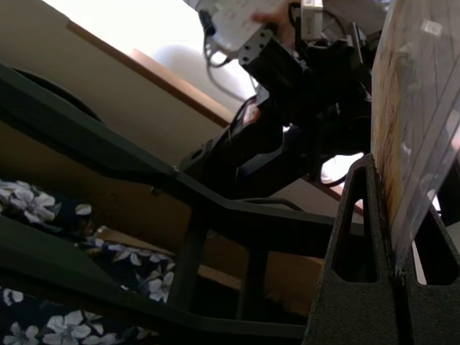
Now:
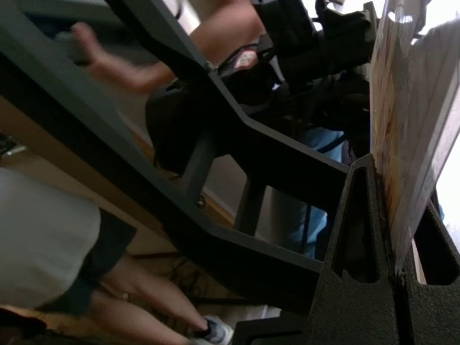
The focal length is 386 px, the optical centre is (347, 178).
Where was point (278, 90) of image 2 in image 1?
[290, 131]
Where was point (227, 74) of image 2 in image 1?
[238, 131]
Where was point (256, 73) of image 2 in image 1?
[264, 123]
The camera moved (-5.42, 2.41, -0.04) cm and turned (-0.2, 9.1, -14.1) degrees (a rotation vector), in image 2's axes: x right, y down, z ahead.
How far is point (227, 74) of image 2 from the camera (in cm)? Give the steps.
Match in image 1: (238, 131)
Lens distortion: small
With the camera's turn undone = (238, 131) rotated by (0.2, -9.1, 14.1) degrees = (185, 92)
Disparity in x = 185 - 227 = -42 px
Pixels from centre = 185 - 347 = -162 px
Depth = (focal length · move right - pixels from centre · move ahead) / disparity = (386 · (-5.42) - (-162) · (-0.04)) / (-42) = (-2092.12 - 6.48) / (-42) = -2098.6 / (-42) = 50.0 cm
